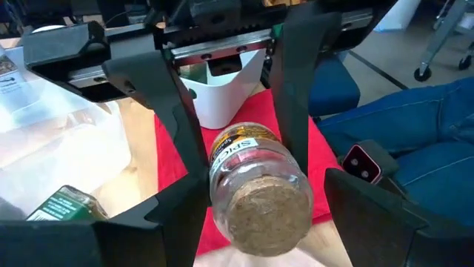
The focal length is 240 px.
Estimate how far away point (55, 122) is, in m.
0.361
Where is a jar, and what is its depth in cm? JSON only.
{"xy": [255, 186], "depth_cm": 8.4}
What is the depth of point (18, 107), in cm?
33.4
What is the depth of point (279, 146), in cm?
10.7
